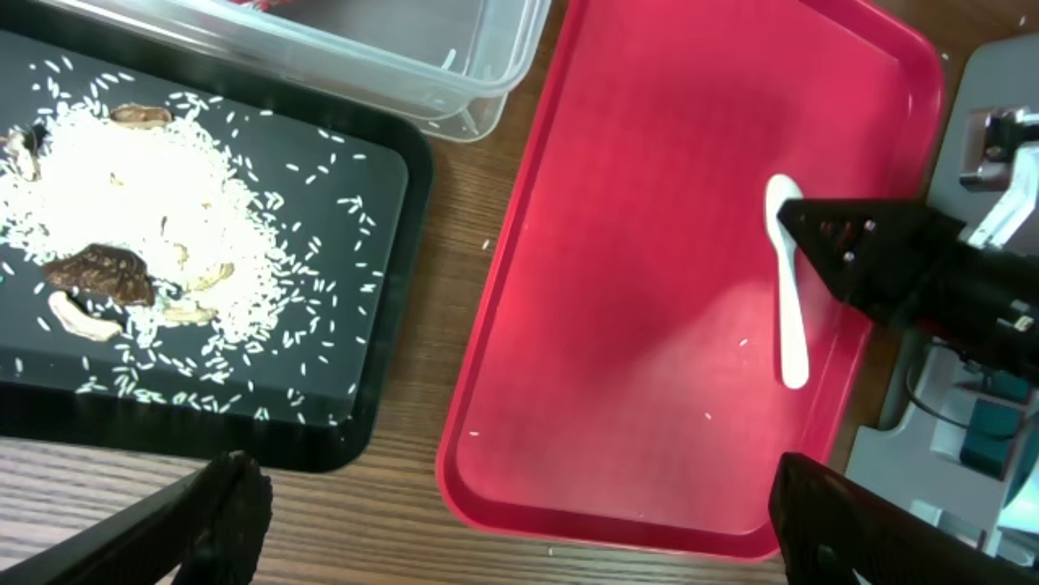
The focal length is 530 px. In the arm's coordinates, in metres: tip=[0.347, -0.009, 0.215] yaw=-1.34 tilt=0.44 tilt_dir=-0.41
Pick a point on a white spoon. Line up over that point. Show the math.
White spoon: at (781, 189)
Where the gripper would land: (413, 311)
Gap right in the picture ≈ 0.257 m
Gap up in the picture ≈ 0.080 m
Picture right, in the arm's axes = (cos(yaw), sin(yaw)) = (cos(-1.34), sin(-1.34)) = (0.229, -0.973)
Picture up, in the arm's axes = (-sin(yaw), cos(yaw)) = (0.973, 0.229)
Move = gap right × picture right + gap up × picture up = 0.257 × (0.229, -0.973) + 0.080 × (0.973, 0.229) = (0.137, -0.232) m
Goal = tip + move = (0.347, -0.009) + (0.137, -0.232) = (0.484, -0.241) m
Length of the move = √(0.137² + (-0.232)²) = 0.269 m
Already lined up (within 0.02 m)? 0.269 ≥ 0.02, so no
